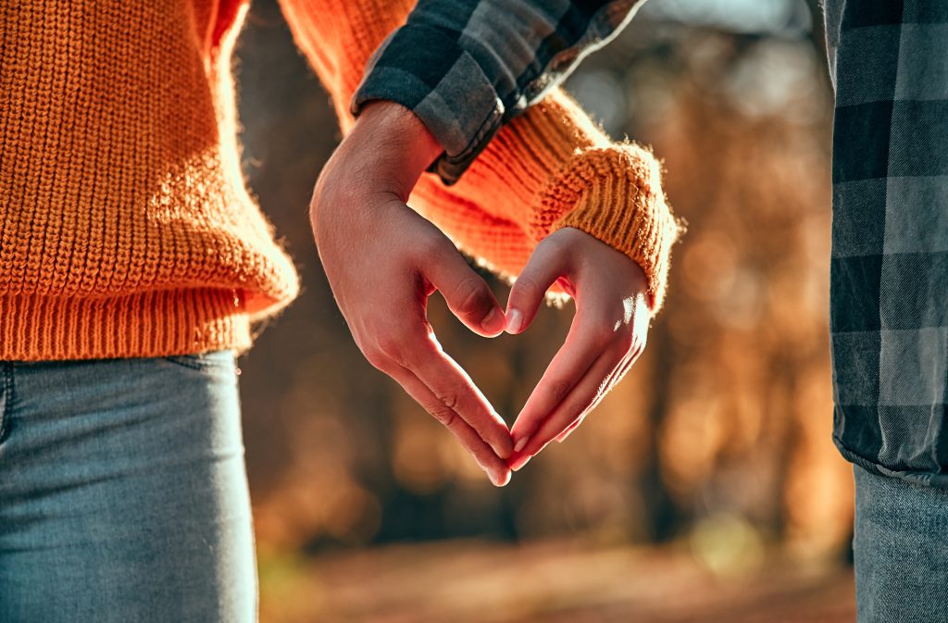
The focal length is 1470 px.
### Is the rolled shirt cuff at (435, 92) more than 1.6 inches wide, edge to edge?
Yes

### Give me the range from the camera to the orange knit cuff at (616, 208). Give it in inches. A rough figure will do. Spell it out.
Twenty-seven inches

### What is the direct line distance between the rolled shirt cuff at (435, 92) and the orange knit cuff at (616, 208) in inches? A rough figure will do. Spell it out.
Four inches

